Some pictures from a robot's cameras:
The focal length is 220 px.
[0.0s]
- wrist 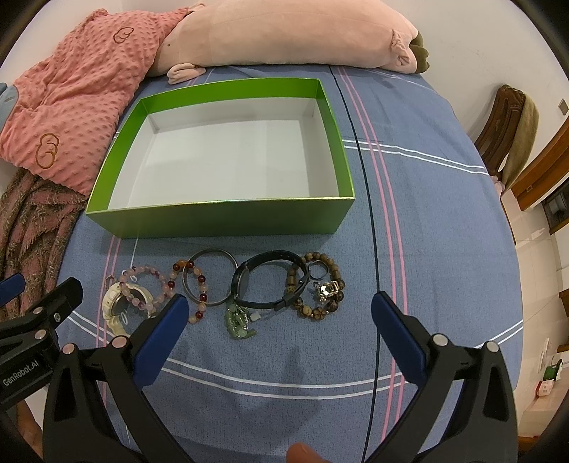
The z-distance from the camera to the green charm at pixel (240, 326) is 19.3 centimetres.
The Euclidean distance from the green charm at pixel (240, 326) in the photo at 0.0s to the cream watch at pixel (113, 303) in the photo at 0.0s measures 13.6 centimetres.
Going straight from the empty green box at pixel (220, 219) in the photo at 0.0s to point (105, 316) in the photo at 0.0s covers 17.0 centimetres.
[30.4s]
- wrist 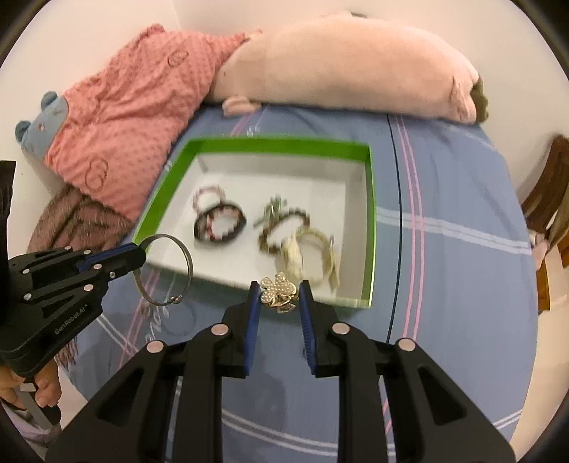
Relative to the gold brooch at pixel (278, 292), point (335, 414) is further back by 6.0 centimetres.
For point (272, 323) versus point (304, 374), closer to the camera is point (304, 374).
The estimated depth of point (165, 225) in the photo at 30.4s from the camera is 29.2 centimetres.
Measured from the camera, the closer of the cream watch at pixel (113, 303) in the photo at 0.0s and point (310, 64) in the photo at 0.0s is the cream watch at pixel (113, 303) in the photo at 0.0s.
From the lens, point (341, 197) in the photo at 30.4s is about 30.8 centimetres away.
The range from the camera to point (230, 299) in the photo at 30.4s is 25.9 centimetres.
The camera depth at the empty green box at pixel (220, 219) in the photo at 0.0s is 19.8 centimetres.
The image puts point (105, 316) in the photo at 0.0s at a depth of 16.5 centimetres.
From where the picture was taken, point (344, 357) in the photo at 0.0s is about 19.0 centimetres away.
